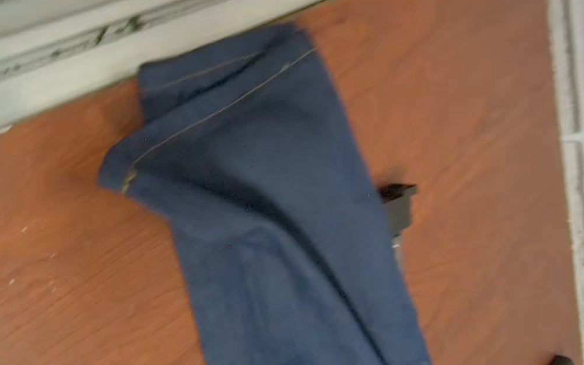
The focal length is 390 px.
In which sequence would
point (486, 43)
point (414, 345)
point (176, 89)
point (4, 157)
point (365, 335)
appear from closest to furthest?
point (4, 157) → point (176, 89) → point (365, 335) → point (414, 345) → point (486, 43)

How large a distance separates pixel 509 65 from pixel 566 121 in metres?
0.13

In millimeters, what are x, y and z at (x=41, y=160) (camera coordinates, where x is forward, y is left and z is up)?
(180, 128, 10)

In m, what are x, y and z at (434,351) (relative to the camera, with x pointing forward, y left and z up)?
(0.409, -0.131, -0.154)

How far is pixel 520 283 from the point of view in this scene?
1.649 ft

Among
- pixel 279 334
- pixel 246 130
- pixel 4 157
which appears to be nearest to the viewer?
pixel 4 157

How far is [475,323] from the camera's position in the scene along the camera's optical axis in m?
0.45

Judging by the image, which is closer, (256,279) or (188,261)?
(188,261)

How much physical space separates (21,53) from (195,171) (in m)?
0.11

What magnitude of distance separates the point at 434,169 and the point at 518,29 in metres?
0.18

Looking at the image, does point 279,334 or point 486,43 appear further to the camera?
point 486,43

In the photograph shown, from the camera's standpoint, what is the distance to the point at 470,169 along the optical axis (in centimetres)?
42.5

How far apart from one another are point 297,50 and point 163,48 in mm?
84

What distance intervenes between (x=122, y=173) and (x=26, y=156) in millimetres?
48

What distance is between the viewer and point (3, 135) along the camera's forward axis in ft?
0.55

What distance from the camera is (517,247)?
0.49m

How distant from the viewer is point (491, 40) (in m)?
0.43

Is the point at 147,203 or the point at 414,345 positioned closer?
the point at 147,203

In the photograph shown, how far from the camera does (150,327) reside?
8.70 inches

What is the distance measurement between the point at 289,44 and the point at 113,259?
0.16m

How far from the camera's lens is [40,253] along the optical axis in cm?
18.1

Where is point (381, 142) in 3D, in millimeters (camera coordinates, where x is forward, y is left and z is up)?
(343, -68, 30)

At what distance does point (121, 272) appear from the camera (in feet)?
0.69
